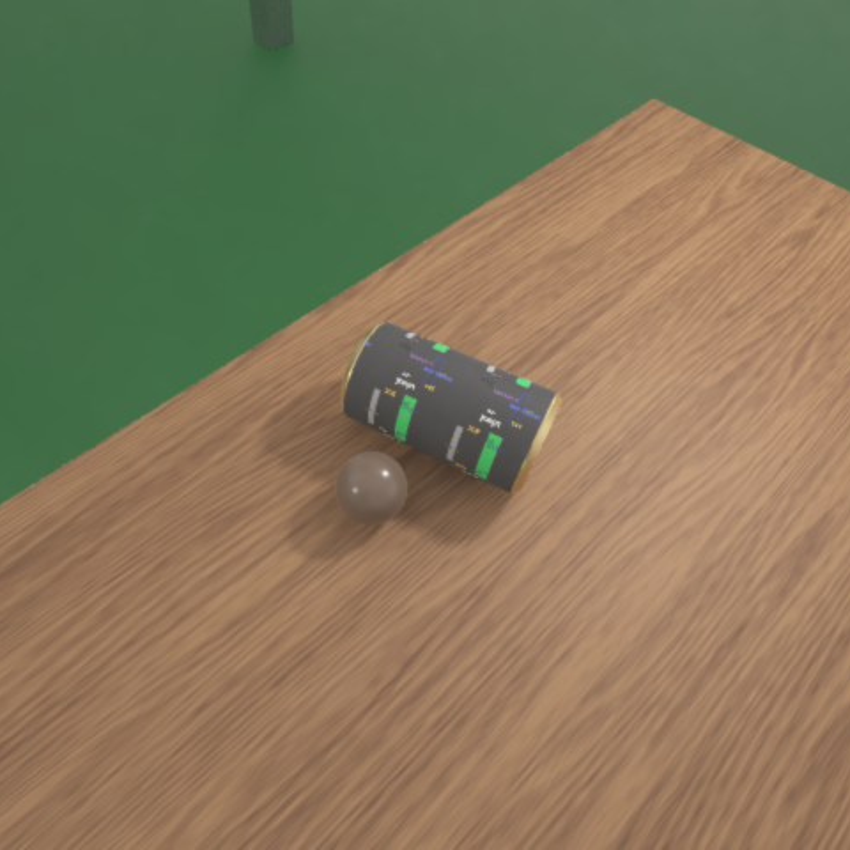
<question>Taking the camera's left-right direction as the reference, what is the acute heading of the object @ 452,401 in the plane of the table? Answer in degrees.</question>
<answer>roughly 26 degrees</answer>
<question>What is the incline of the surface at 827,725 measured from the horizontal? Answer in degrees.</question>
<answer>roughly 0 degrees</answer>
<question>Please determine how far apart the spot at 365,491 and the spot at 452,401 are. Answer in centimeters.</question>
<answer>roughly 7 cm</answer>
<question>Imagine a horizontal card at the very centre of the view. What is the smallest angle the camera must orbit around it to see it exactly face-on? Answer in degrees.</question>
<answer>roughly 35 degrees</answer>
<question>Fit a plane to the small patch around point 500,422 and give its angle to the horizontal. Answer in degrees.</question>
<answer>roughly 30 degrees</answer>
